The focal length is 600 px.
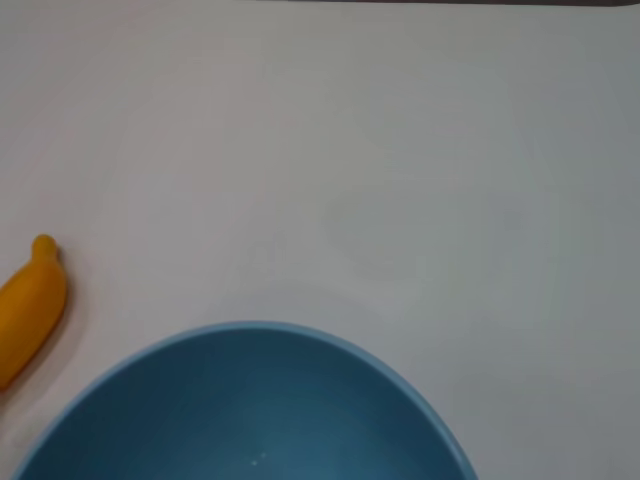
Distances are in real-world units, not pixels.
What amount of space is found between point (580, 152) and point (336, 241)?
14.1 cm

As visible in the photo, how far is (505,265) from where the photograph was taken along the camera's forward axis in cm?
30.3

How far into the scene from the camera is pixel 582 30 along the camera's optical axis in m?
0.380

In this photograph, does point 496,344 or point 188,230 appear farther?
point 188,230

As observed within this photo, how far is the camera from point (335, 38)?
0.434m

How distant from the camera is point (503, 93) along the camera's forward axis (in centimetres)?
36.8

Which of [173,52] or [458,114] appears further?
[173,52]

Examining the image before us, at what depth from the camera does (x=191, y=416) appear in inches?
9.43

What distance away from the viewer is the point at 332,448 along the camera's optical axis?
24.2 cm

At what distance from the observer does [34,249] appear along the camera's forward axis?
35.2 centimetres

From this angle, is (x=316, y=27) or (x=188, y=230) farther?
(x=316, y=27)

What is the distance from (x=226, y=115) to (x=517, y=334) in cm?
24.2

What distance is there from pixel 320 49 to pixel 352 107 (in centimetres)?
6.7

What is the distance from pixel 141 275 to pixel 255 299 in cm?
7.4

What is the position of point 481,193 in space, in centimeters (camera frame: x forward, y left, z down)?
(33.0, -8.4, -2.6)

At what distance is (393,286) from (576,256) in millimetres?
90

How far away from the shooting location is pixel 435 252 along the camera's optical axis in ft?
1.035

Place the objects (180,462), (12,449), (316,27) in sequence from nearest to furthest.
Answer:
(180,462) < (12,449) < (316,27)

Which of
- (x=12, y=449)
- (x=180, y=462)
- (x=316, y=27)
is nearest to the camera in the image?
(x=180, y=462)

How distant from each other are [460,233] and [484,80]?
4.55 inches

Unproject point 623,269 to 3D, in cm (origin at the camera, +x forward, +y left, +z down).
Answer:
(28.9, -14.0, 1.3)

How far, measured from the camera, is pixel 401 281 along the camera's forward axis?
31.0 cm

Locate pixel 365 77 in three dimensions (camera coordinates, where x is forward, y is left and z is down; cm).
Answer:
(40.4, -2.6, -10.9)
